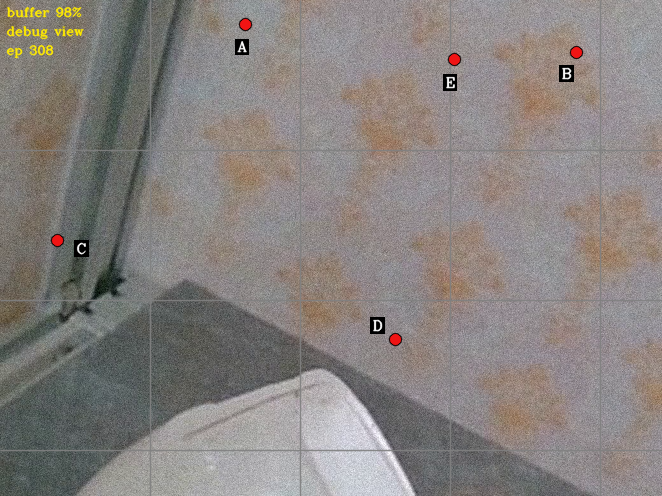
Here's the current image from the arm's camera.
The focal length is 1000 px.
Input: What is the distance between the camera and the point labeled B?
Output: 53.3 cm.
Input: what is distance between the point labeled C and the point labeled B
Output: It's about 33.8 cm.
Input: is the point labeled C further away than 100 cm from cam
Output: No.
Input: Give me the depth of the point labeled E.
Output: Around 56.1 cm.
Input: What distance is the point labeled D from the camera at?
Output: That's 63.2 cm.
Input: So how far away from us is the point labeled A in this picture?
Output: 60.4 cm from the camera.
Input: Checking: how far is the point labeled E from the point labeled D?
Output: approx 17.8 cm
